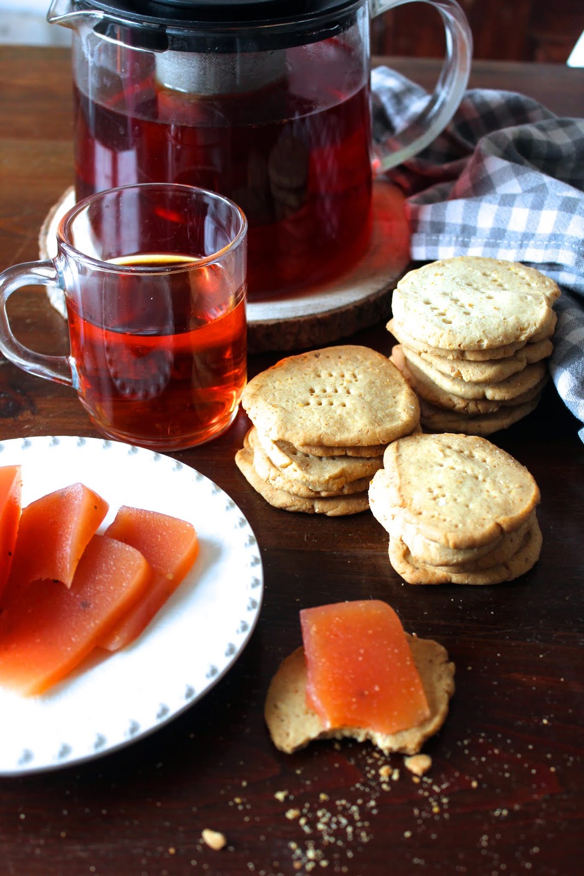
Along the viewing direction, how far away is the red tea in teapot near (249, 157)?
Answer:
23.6 inches.
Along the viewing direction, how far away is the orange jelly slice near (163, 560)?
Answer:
20.0 inches.
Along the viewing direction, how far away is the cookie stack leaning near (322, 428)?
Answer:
21.5 inches.
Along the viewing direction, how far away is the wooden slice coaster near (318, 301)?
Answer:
25.3 inches.
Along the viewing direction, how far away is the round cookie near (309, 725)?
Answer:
18.6 inches.
